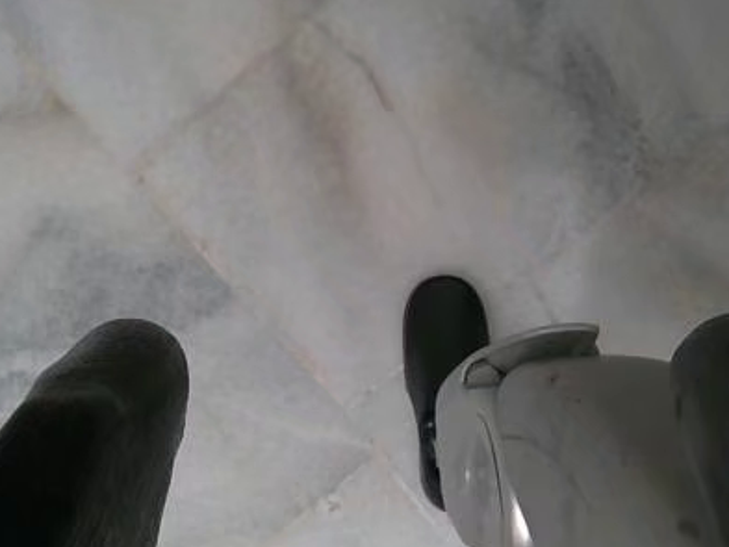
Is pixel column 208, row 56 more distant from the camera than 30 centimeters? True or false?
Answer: true
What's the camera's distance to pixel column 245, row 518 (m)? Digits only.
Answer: 0.616
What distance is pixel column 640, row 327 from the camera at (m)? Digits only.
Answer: 0.592
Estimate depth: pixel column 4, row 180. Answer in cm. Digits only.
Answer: 62.2
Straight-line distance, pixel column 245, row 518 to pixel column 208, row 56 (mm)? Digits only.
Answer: 375
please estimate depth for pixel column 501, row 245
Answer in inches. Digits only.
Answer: 23.5
